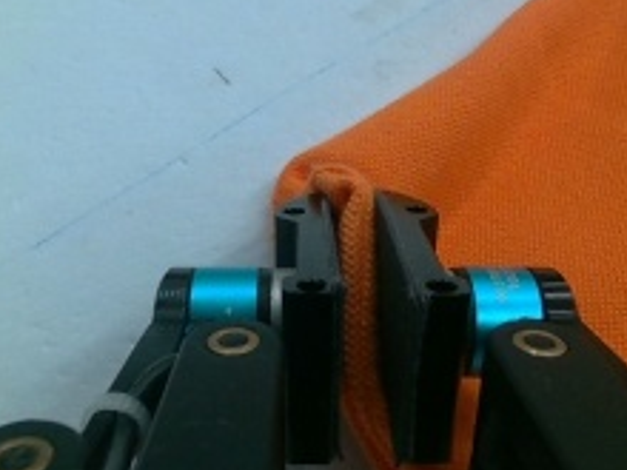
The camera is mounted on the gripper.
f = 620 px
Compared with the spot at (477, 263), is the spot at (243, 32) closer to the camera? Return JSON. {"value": false}
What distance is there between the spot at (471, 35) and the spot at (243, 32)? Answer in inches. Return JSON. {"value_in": 2.2}
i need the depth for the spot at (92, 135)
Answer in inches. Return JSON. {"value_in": 4.9}
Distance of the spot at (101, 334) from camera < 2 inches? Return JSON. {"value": false}
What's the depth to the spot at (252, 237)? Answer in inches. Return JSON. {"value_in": 4.6}
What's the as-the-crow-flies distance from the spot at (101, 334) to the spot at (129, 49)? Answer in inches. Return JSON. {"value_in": 2.6}
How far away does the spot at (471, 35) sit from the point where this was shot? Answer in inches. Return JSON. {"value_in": 5.9}
